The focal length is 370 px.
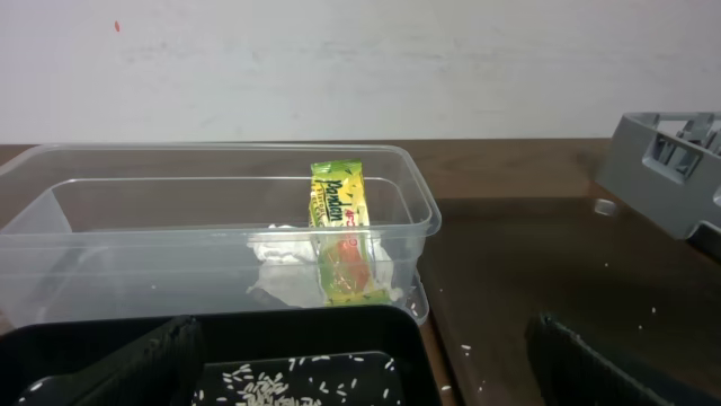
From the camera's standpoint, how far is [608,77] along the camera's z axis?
25.15 inches

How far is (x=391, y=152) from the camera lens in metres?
0.34

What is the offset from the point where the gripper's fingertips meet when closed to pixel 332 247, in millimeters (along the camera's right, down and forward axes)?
(-19, -5, 147)

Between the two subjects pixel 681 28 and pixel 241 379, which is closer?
pixel 241 379

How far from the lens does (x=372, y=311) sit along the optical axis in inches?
10.07

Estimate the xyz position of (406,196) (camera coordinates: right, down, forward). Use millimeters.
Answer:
(36, -6, 310)

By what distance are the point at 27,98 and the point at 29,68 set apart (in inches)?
1.77

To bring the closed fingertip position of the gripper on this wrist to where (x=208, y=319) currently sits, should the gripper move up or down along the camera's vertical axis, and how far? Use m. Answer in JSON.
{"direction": "down", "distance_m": 0.043}

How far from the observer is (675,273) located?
36.9 centimetres

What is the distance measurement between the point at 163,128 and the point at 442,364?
1.703ft

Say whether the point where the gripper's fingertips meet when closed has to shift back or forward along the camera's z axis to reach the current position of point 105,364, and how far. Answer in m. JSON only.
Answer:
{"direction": "back", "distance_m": 0.031}

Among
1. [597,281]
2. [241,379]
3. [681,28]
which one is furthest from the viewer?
[681,28]

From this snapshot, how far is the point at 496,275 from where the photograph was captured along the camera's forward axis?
0.35 meters

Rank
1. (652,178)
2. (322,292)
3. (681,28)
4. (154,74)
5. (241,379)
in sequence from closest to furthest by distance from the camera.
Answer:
1. (241,379)
2. (322,292)
3. (652,178)
4. (154,74)
5. (681,28)

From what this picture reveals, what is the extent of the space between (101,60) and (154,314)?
0.42m

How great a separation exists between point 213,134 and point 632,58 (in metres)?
0.72

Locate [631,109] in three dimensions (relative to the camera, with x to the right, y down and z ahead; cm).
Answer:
(50.4, -17.6, 68.1)

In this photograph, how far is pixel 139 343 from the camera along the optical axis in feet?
0.24

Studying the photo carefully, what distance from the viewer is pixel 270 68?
21.21 inches

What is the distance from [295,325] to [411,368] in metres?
0.08

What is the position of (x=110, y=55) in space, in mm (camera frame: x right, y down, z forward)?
(-346, -202, 496)

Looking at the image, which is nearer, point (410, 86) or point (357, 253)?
point (357, 253)

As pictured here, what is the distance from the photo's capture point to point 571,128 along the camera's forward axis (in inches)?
26.75

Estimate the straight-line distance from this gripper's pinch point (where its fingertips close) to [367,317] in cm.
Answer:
16.9

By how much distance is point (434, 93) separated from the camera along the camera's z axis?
60.0 centimetres

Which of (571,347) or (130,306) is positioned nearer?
(571,347)

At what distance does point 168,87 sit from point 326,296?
1.403 feet
